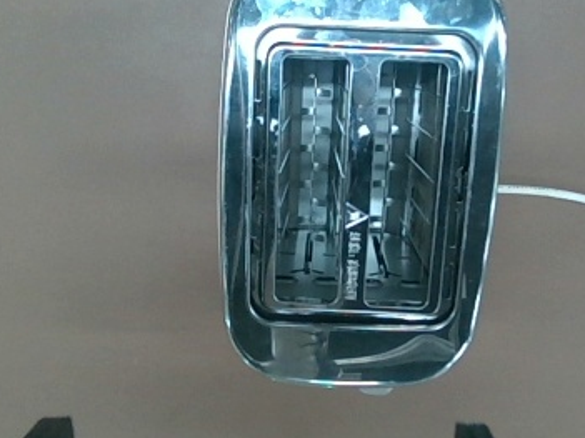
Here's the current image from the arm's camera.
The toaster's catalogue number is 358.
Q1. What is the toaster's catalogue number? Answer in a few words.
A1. Catalogue number 358

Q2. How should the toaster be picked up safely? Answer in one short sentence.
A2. Unplug it, let it cool, and hold it by its outer sides, keeping clear of the slots.

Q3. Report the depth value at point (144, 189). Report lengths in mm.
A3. I'd say 548mm.

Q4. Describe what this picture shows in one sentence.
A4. A shiny silver two-slot toaster is seen from above on a plain brownish surface, with a white cord running off to the right.

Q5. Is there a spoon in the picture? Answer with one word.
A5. No

